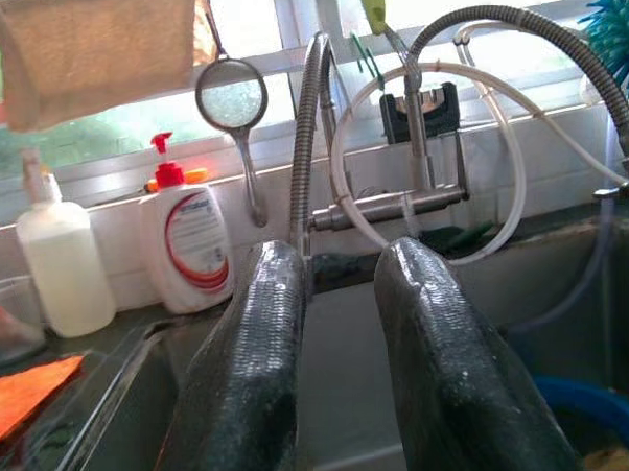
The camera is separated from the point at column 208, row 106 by 465mm.
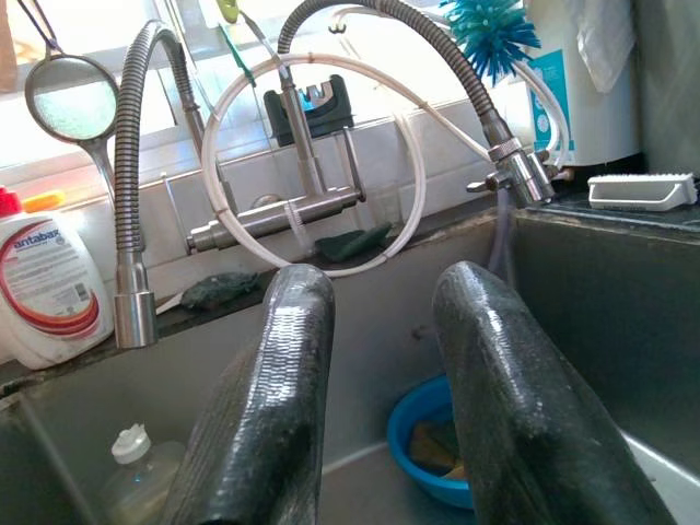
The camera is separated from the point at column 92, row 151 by 420mm.
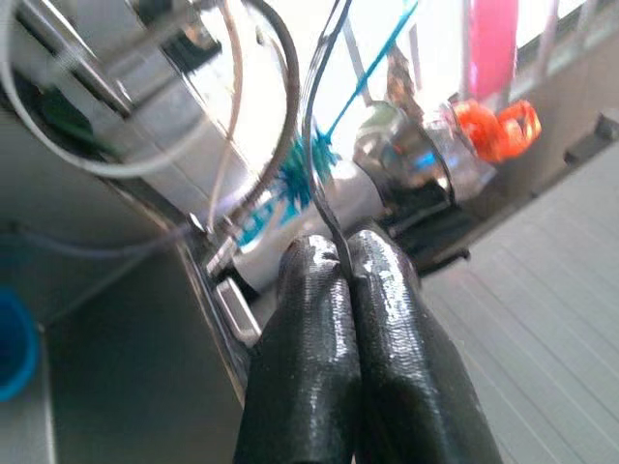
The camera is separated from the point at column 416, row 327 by 61mm.
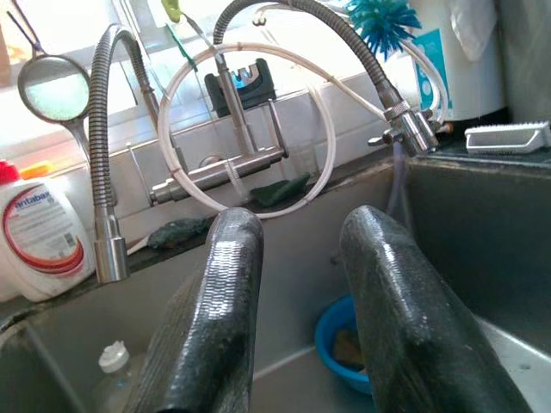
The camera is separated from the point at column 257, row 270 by 76mm.
